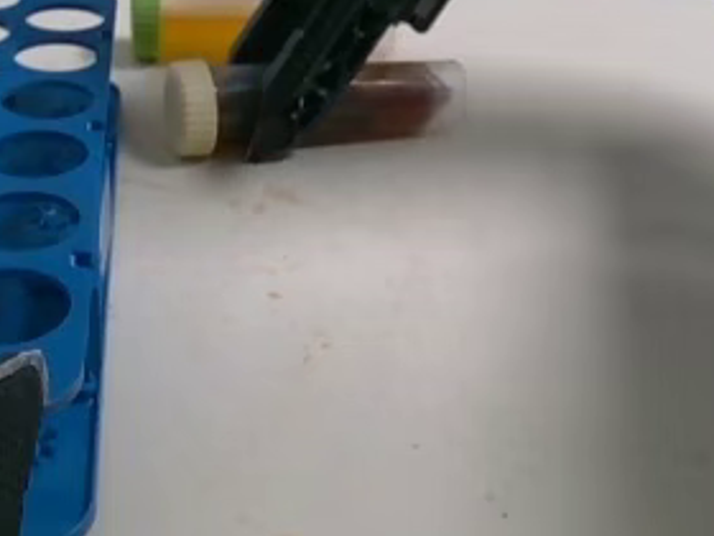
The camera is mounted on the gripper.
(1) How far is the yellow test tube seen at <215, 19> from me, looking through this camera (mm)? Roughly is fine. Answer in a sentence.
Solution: That's 438 millimetres.
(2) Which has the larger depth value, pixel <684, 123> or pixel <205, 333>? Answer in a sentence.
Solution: The more distant is pixel <684, 123>.
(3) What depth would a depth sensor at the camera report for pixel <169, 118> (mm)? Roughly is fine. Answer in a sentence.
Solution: The depth is 369 millimetres.
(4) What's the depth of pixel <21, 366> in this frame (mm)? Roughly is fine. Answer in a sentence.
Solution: The camera is 91 millimetres from pixel <21, 366>.
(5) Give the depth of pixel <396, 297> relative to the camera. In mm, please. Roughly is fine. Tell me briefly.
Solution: Maybe 316 millimetres.
